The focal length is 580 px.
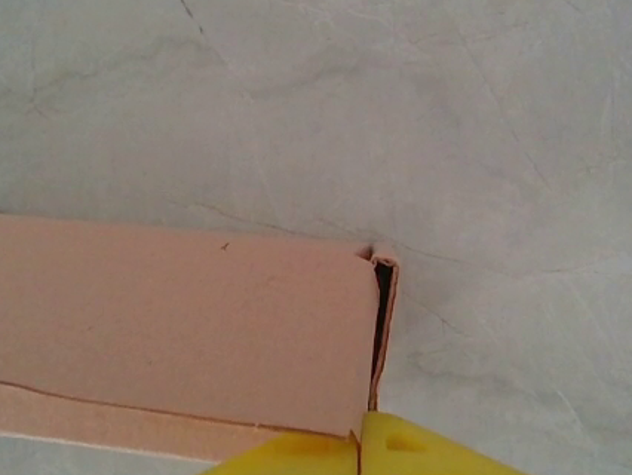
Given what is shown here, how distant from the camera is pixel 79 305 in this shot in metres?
0.103

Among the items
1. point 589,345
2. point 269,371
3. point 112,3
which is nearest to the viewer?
point 269,371

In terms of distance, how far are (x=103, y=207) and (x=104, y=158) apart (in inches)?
0.72

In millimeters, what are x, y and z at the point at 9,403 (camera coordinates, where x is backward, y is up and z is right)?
(-95, -26, -48)

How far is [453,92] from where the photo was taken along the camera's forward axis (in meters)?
0.205

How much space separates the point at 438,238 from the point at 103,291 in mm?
130

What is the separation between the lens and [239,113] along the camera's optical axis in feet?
0.706

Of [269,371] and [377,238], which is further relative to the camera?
[377,238]

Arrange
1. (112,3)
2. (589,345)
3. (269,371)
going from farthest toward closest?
(112,3)
(589,345)
(269,371)

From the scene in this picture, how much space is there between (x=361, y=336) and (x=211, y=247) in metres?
0.036

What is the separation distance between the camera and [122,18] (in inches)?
8.70

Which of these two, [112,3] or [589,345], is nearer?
[589,345]

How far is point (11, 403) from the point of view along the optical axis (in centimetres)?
9.5

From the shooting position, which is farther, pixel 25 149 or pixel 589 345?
pixel 25 149

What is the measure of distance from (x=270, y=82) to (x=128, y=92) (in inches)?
2.13

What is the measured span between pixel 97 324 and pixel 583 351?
16.6 centimetres

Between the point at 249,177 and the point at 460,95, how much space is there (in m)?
0.082

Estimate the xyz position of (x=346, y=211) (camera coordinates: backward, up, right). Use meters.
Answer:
(-0.210, 0.009, 0.011)

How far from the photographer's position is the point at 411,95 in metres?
0.207

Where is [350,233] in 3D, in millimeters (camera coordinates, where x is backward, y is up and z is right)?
(-210, 1, 13)

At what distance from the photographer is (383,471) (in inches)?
2.84

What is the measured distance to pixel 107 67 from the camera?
222mm

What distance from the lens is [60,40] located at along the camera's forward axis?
0.224m
